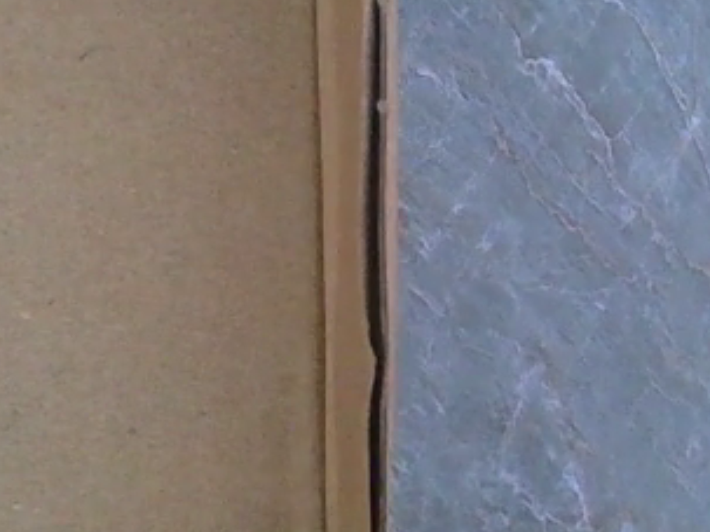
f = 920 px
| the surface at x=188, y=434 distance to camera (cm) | 17 |
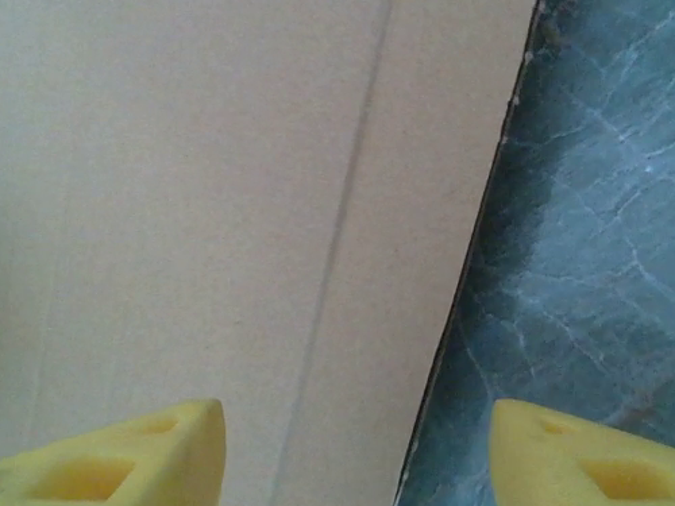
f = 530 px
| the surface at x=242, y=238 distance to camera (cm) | 17 |
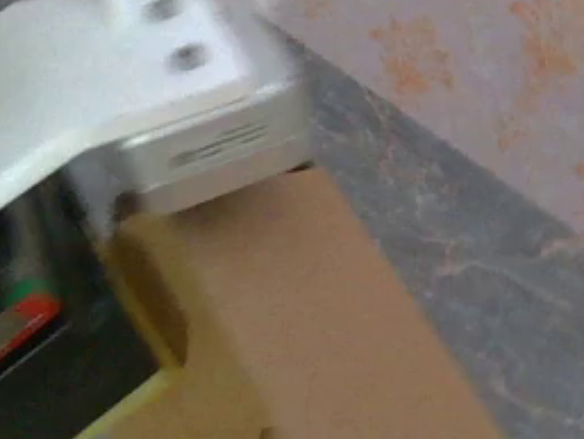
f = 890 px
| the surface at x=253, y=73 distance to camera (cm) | 18 |
